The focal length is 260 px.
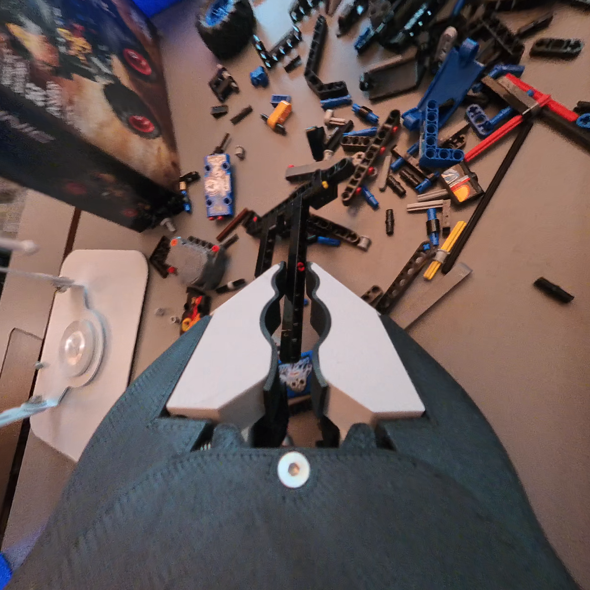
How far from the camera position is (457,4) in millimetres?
165

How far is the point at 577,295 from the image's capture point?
0.129 metres

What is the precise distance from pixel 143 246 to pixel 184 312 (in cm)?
10.6

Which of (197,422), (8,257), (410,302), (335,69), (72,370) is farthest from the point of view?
(8,257)

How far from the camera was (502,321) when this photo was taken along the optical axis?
0.459 ft

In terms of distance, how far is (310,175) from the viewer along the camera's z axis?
7.78 inches

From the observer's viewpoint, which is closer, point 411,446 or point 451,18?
point 411,446

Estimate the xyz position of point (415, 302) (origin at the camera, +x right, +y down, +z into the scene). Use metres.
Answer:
(0.072, 0.004, 0.153)

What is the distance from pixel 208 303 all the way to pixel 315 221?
11.6cm

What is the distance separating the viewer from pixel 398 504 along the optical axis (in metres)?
0.045

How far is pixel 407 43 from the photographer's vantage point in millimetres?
181

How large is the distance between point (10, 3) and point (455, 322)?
34.1cm

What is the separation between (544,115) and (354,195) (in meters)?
0.109

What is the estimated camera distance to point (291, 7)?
0.222 metres

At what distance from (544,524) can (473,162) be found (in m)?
0.194

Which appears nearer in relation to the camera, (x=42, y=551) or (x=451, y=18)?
(x=42, y=551)

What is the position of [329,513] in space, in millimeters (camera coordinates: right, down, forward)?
(6, 37, 44)

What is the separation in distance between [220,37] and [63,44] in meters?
0.127

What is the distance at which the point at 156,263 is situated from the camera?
0.851 feet

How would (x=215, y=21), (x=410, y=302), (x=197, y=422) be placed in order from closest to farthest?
(x=197, y=422), (x=410, y=302), (x=215, y=21)

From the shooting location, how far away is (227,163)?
0.225 meters

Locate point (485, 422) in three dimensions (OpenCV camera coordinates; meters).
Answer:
(0.045, 0.030, 0.061)
